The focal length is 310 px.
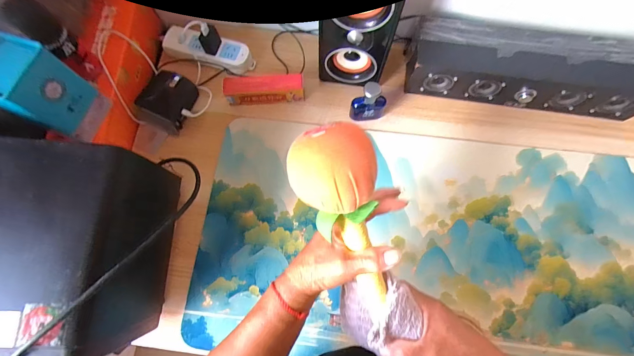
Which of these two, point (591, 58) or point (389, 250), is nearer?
point (389, 250)

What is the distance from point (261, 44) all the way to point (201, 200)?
0.331 metres

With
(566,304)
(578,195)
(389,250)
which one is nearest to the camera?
(389,250)

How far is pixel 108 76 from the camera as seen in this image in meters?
0.513

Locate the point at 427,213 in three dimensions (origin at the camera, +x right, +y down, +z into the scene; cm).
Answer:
(18.6, 6.0, 52.0)

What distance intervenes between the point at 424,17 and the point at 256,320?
55.0 centimetres

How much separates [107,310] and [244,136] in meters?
0.327

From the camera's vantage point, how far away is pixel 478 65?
526mm

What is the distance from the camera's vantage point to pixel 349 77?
0.570m

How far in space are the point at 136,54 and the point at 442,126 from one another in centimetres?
57.7

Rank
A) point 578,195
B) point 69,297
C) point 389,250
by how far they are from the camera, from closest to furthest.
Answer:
point 389,250 < point 69,297 < point 578,195

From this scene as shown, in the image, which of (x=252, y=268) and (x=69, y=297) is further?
(x=252, y=268)

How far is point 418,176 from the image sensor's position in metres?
0.541

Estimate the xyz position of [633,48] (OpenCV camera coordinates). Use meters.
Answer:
(0.528, -0.216, 0.515)

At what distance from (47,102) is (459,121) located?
634 mm

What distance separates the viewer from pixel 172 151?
0.552 meters

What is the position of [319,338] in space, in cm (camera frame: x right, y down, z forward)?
(0.4, 24.4, 47.0)

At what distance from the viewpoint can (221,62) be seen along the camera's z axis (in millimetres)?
574

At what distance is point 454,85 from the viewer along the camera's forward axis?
0.546m

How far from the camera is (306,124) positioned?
0.560 meters

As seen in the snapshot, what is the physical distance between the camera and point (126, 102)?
0.535 metres

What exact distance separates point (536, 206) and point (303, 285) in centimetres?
44.5

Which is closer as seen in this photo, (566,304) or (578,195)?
(566,304)
